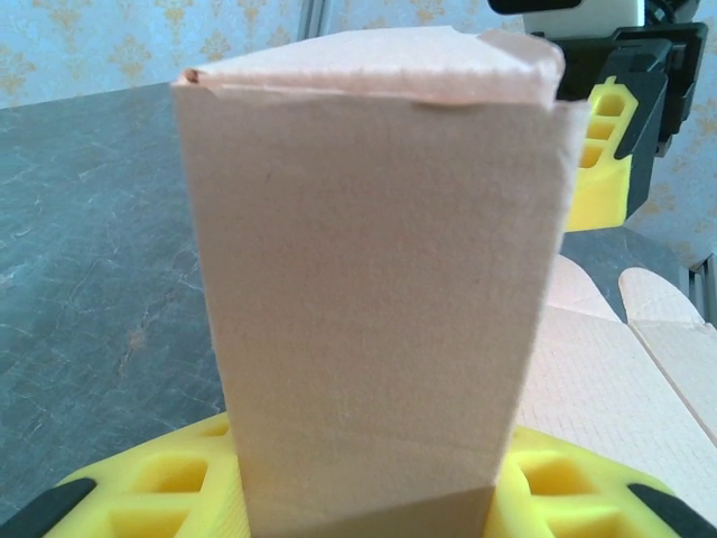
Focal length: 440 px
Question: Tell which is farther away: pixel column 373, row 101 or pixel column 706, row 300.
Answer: Pixel column 706, row 300

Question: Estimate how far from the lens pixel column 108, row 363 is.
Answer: 10.7 inches

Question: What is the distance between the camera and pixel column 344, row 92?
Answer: 1.7 inches

